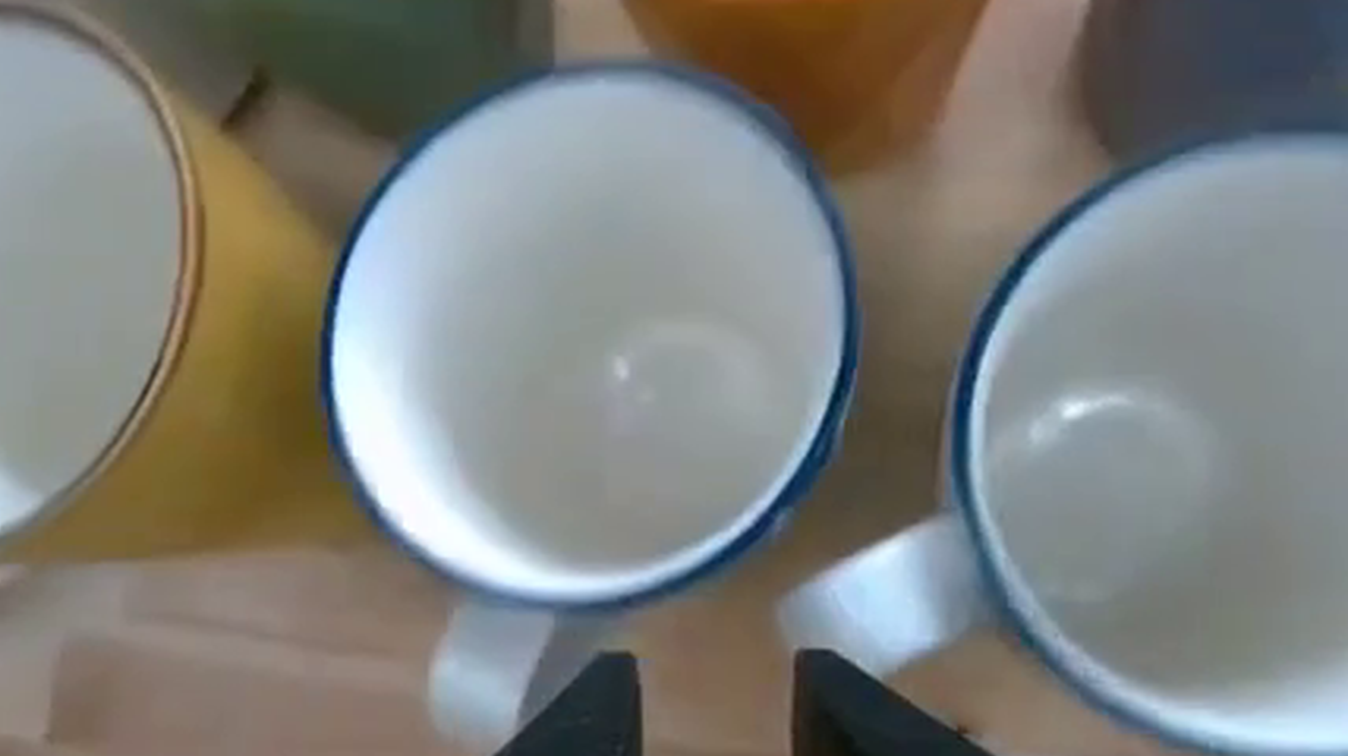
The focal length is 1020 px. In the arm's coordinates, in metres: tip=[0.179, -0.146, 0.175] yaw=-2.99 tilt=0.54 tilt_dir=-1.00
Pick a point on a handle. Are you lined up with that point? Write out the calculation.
Handle: pixel (896, 600)
Going straight down, the gripper lands at: (814, 669)
Offset right in the picture ≈ 0.020 m
Offset up in the picture ≈ 0.013 m
Picture right, in the arm's axes = (cos(yaw), sin(yaw)) = (cos(-2.99), sin(-2.99)) = (-0.989, -0.151)
Picture up, in the arm's axes = (-sin(yaw), cos(yaw)) = (0.151, -0.989)
Move = offset right × picture right + offset up × picture up = 0.020 × (-0.989, -0.151) + 0.013 × (0.151, -0.989) = (-0.018, -0.016) m
Target = tip + move = (0.179, -0.146) + (-0.018, -0.016) = (0.161, -0.162) m
Length of the move = √((-0.018)² + (-0.016)²) = 0.024 m
Lined up (within 0.02 m)? 0.024 ≥ 0.02, so no
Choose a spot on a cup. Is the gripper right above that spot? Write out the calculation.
Cup: pixel (593, 310)
Going straight down, the gripper lands at: (814, 669)
Offset right in the picture ≈ -0.042 m
Offset up in the picture ≈ 0.079 m
Picture right, in the arm's axes = (cos(yaw), sin(yaw)) = (cos(-2.99), sin(-2.99)) = (-0.989, -0.151)
Picture up, in the arm's axes = (-sin(yaw), cos(yaw)) = (0.151, -0.989)
Move = offset right × picture right + offset up × picture up = -0.042 × (-0.989, -0.151) + 0.079 × (0.151, -0.989) = (0.053, -0.072) m
Target = tip + move = (0.179, -0.146) + (0.053, -0.072) = (0.232, -0.218) m
Length of the move = √(0.053² + (-0.072)²) = 0.089 m
Lined up (within 0.02 m)? 0.089 ≥ 0.02, so no
